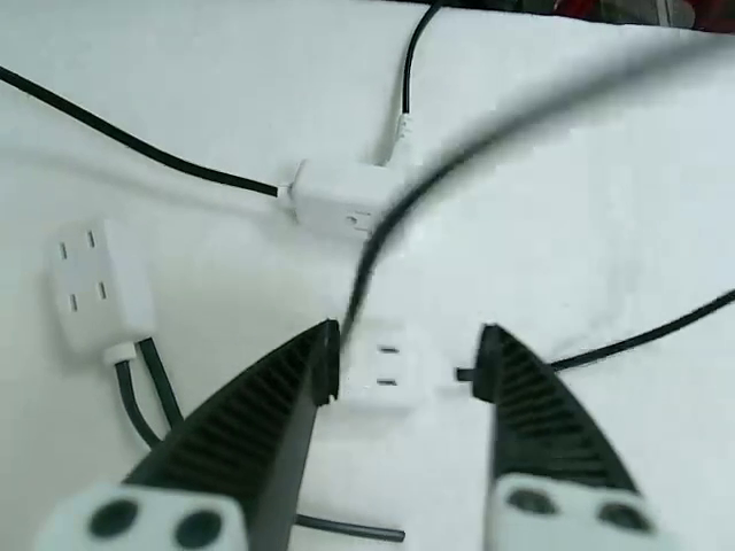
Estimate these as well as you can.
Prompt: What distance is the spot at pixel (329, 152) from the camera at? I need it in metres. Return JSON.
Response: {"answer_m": 0.245}

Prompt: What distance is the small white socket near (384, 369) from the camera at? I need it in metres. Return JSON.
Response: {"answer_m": 0.198}

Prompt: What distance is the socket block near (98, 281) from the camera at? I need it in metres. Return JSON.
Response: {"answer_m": 0.193}

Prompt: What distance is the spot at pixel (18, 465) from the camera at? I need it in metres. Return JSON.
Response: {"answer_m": 0.191}

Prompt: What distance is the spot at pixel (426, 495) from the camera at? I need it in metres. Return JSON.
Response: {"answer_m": 0.190}

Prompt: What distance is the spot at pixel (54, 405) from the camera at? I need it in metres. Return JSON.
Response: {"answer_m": 0.199}

